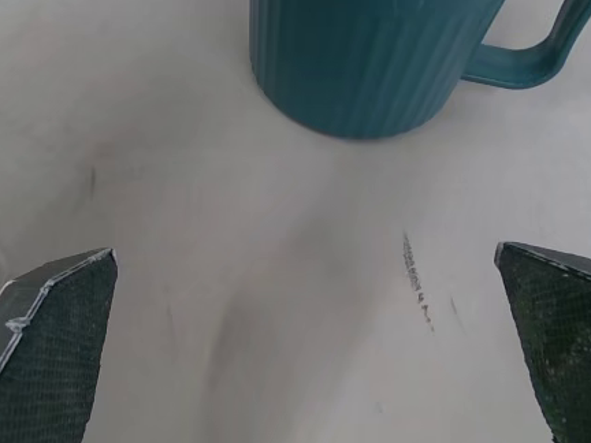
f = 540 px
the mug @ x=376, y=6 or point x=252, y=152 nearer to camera the mug @ x=376, y=6
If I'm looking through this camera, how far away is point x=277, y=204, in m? 0.154 m
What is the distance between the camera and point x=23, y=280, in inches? 3.0 in
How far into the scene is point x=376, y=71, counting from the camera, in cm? 14.2 cm
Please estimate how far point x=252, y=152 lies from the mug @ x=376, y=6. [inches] 2.3 in
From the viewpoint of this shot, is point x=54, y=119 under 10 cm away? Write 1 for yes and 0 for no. 0
